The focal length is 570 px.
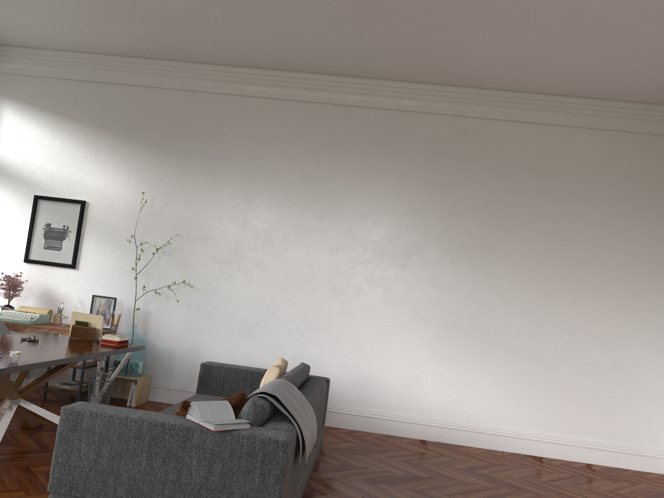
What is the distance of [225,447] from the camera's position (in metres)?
2.96

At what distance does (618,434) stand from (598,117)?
3.48 m

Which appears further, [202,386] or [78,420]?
[202,386]

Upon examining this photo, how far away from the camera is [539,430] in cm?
623

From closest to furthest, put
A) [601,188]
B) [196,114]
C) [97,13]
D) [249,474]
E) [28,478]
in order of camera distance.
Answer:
[249,474] → [28,478] → [97,13] → [601,188] → [196,114]

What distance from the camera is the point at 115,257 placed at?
6.75m

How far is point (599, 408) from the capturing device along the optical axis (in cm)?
620

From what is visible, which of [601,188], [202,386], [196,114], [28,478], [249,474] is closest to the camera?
[249,474]

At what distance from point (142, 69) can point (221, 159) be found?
4.83 ft

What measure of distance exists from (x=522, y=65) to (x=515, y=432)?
387cm

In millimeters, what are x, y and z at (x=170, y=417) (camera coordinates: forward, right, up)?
(3064, -859, -833)

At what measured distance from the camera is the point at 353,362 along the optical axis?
6.44m

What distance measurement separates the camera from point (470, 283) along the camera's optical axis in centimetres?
641

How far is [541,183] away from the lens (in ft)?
21.1

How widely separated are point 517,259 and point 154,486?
4.69 metres

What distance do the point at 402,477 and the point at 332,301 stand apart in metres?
2.28

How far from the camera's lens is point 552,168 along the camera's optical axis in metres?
6.44

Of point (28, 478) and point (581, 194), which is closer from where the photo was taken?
point (28, 478)

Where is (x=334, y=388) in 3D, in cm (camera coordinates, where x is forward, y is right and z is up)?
(643, 3, -142)

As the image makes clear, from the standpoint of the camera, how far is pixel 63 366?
4651 mm

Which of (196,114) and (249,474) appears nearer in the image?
(249,474)

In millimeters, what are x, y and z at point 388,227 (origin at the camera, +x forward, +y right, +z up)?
(6535, 638, 390)

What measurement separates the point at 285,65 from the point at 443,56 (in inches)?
71.9
